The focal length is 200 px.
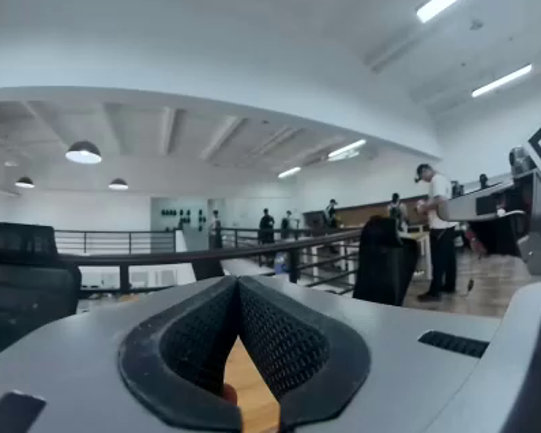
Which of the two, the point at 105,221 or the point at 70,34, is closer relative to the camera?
the point at 70,34

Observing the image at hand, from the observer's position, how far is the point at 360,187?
5.983 m

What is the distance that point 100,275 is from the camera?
449.5 centimetres

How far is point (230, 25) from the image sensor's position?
153.9 centimetres

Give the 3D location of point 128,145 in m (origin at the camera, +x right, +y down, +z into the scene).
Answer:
(-4.097, -1.980, 4.830)

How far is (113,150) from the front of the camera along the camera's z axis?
4693 mm

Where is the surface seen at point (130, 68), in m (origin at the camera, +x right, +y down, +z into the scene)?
(-1.037, -1.095, 1.062)

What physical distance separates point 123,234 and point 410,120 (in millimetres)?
7745

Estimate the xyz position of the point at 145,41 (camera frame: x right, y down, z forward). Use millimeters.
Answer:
(-1001, -1433, 1108)

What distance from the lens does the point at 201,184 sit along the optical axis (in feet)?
21.279

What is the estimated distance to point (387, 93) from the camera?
3022 mm

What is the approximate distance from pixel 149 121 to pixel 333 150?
5167mm

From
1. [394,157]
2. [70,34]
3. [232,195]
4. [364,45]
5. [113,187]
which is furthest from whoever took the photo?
[232,195]

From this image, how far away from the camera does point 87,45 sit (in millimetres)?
859

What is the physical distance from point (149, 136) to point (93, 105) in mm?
1933

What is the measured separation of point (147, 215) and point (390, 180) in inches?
280.77

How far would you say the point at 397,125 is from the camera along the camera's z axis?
301.3 centimetres

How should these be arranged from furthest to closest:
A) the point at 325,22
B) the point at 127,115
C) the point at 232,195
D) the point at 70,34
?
the point at 232,195
the point at 127,115
the point at 325,22
the point at 70,34

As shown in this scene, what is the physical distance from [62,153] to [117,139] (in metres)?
1.972

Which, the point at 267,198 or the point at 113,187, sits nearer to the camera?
the point at 113,187

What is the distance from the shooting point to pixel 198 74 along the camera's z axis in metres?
1.357

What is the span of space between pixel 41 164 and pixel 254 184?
279.47 inches
